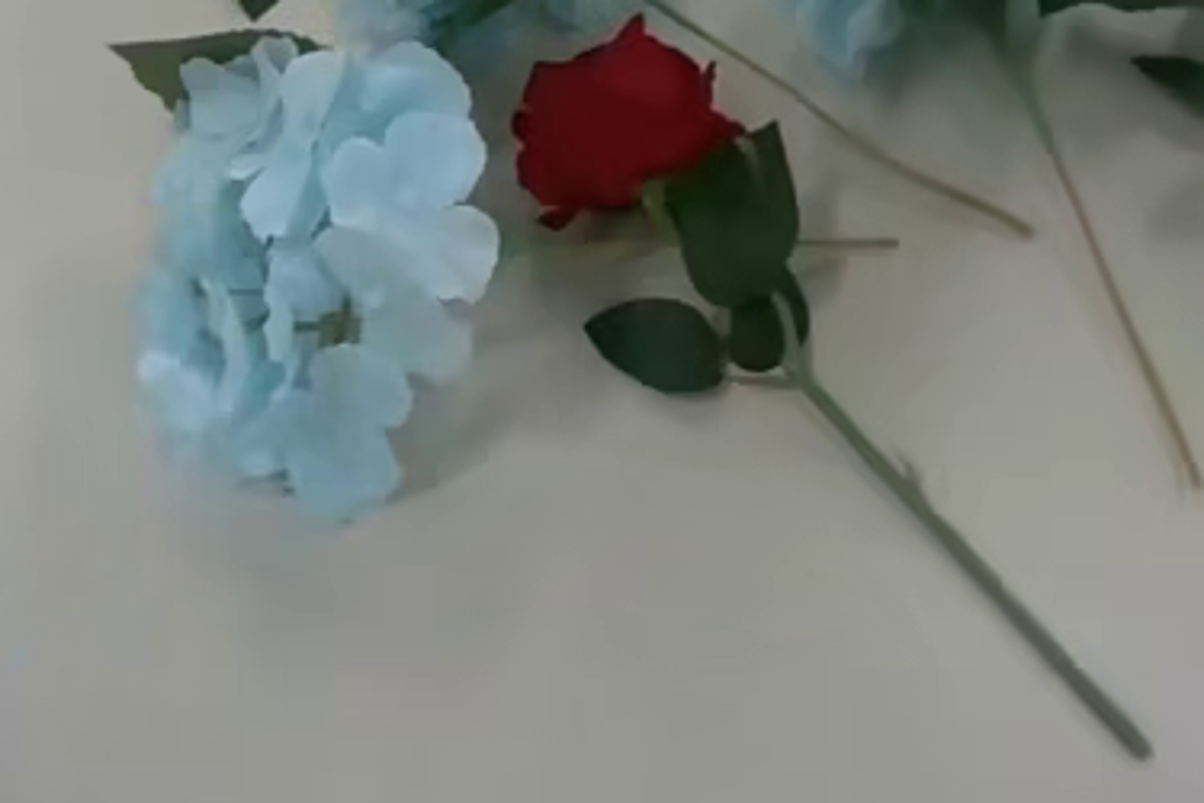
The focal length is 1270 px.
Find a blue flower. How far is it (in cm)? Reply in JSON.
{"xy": [319, 261], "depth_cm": 39.4}
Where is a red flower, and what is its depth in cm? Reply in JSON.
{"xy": [621, 123], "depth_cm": 46.4}
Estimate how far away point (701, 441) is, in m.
0.454
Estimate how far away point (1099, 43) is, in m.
0.578
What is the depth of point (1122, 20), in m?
0.588
